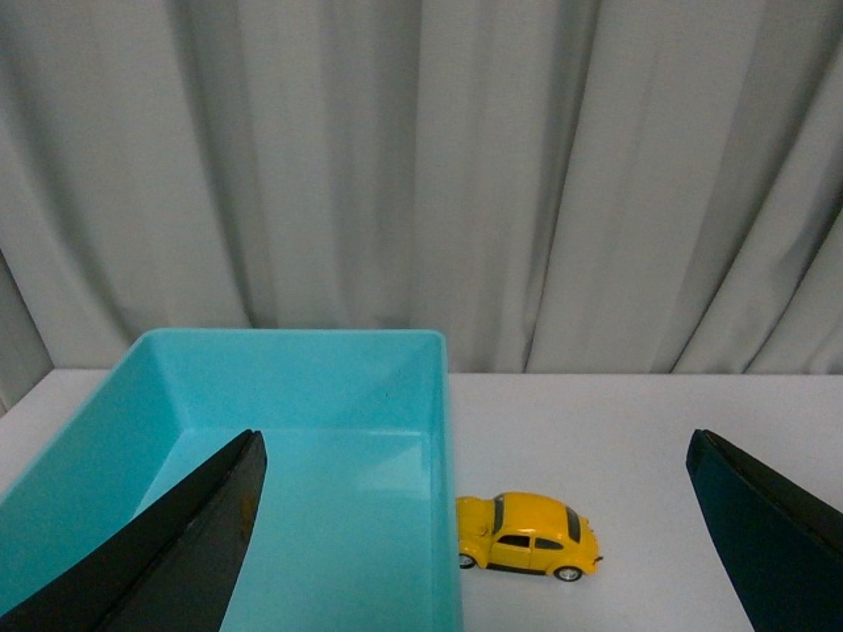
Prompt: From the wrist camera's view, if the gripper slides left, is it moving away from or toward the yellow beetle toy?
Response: Away from

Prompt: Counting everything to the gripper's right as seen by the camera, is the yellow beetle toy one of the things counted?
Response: Yes

